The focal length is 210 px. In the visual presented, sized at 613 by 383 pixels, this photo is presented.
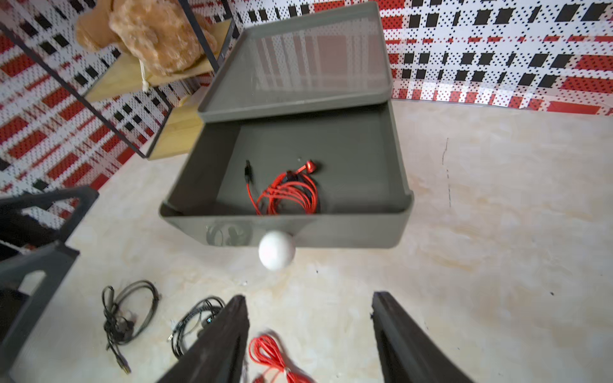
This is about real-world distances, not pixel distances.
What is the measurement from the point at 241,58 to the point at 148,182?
1.339 feet

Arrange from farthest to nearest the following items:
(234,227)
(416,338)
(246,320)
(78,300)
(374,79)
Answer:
(78,300), (374,79), (234,227), (246,320), (416,338)

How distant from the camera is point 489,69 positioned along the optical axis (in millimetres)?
429

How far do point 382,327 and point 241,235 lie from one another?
0.433 feet

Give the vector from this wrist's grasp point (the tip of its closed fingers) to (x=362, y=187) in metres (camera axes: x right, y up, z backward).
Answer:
(0.053, 0.051, -0.117)

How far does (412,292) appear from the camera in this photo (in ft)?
0.94

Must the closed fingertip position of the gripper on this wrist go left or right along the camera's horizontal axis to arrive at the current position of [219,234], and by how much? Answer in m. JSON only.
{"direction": "left", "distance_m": 0.078}

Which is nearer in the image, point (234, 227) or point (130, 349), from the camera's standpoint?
point (234, 227)

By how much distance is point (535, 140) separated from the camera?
0.38 meters

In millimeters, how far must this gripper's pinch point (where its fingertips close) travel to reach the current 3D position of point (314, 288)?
237

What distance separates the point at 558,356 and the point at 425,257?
0.15m

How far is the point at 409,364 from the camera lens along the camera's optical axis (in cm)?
6.8

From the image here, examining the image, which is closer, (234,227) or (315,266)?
(234,227)

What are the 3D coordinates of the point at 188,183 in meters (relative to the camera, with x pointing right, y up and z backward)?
(-0.115, 0.004, -0.206)

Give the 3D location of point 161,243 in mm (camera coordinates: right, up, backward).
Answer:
(-285, -100, -416)

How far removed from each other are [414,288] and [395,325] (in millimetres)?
254

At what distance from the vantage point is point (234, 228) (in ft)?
0.57

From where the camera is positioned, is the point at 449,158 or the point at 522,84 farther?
the point at 522,84

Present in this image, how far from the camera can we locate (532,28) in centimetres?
36.2

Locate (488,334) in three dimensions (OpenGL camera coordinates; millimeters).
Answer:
(209, -160, -249)

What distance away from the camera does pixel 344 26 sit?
0.30 metres

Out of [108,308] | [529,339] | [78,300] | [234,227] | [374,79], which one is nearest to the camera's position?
[234,227]

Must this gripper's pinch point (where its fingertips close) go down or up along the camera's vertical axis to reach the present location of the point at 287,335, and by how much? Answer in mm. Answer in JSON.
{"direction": "down", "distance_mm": 135}

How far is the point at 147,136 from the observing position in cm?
68.2

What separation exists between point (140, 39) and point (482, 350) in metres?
0.58

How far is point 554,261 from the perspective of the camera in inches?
10.81

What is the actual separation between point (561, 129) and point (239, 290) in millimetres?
608
